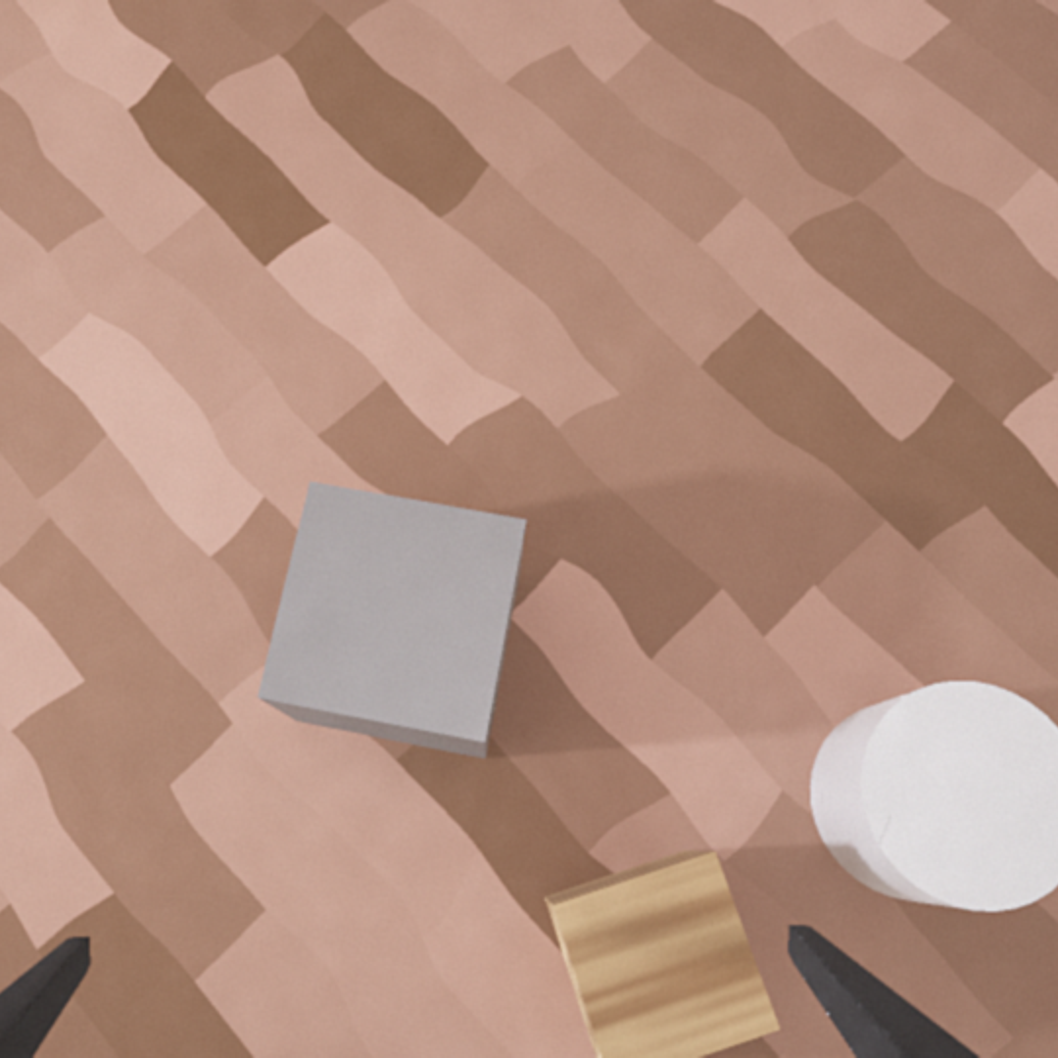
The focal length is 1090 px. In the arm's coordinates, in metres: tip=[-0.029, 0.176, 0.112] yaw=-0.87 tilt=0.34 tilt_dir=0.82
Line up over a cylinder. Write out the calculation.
Cylinder: at (953, 798)
Going straight down, the gripper lands at: (454, 915)
Gap right in the image ≈ 0.087 m
Gap up in the image ≈ 0.019 m
Image right, in the arm's axes = (cos(yaw), sin(yaw)) = (cos(-0.87), sin(-0.87)) = (0.645, -0.764)
Image up, in the arm's axes = (-sin(yaw), cos(yaw)) = (0.764, 0.645)
Move = gap right × image right + gap up × image up = 0.087 × (0.645, -0.764) + 0.019 × (0.764, 0.645) = (0.071, -0.054) m
Target = tip + move = (-0.029, 0.176) + (0.071, -0.054) = (0.042, 0.122) m
Distance to move = √(0.071² + (-0.054)²) = 0.089 m
Lined up before the move (within 0.02 m)? 0.089 ≥ 0.02, so no
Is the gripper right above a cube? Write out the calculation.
Cube: at (394, 618)
Going straight down, the gripper lands at: (454, 915)
Gap right in the image ≈ -0.008 m
Gap up in the image ≈ 0.051 m
Image right, in the arm's axes = (cos(yaw), sin(yaw)) = (cos(-0.87), sin(-0.87)) = (0.645, -0.764)
Image up, in the arm's axes = (-sin(yaw), cos(yaw)) = (0.764, 0.645)
Move = gap right × image right + gap up × image up = -0.008 × (0.645, -0.764) + 0.051 × (0.764, 0.645) = (0.034, 0.039) m
Target = tip + move = (-0.029, 0.176) + (0.034, 0.039) = (0.005, 0.215) m
Distance to move = √(0.034² + 0.039²) = 0.052 m
Lined up (within 0.02 m)? 0.052 ≥ 0.02, so no
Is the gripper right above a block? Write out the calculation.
Block: at (661, 961)
Going straight down, the gripper lands at: (454, 915)
Gap right in the image ≈ 0.035 m
Gap up in the image ≈ -0.006 m
Image right, in the arm's axes = (cos(yaw), sin(yaw)) = (cos(-0.87), sin(-0.87)) = (0.645, -0.764)
Image up, in the arm's axes = (-sin(yaw), cos(yaw)) = (0.764, 0.645)
Move = gap right × image right + gap up × image up = 0.035 × (0.645, -0.764) + (-0.006) × (0.764, 0.645) = (0.018, -0.031) m
Target = tip + move = (-0.029, 0.176) + (0.018, -0.031) = (-0.011, 0.145) m
Distance to move = √(0.018² + (-0.031)²) = 0.036 m
Lined up (within 0.02 m)? 0.036 ≥ 0.02, so no
